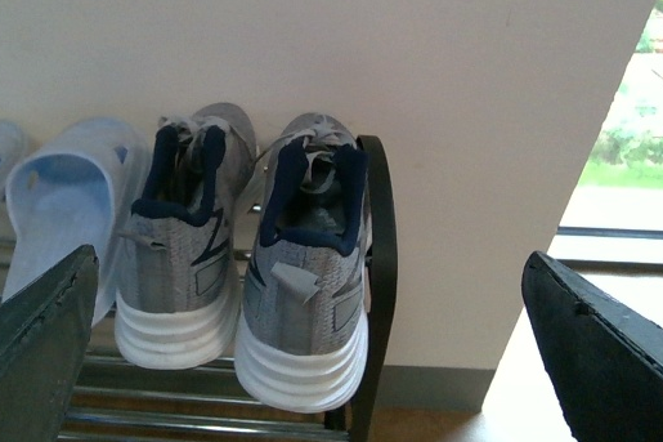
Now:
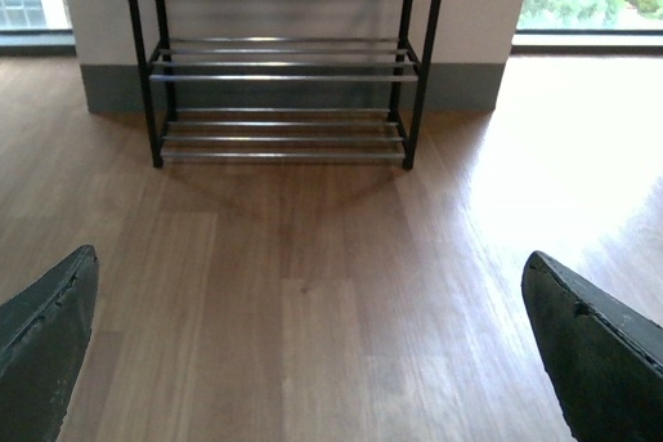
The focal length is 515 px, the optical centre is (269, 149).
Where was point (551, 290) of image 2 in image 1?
on the gripper
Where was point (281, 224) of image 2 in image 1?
hidden
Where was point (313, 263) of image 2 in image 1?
hidden
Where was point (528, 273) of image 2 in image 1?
on the gripper
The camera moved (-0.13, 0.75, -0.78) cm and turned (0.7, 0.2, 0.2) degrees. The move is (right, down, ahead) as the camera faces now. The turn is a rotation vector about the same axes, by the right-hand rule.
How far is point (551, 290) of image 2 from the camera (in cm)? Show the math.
In image 1: it moves with the camera, so can't triangulate
Depth by eye: about 8.9 cm
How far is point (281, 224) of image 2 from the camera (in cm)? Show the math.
In image 1: hidden, so can't triangulate
Depth by eye: about 86.0 cm
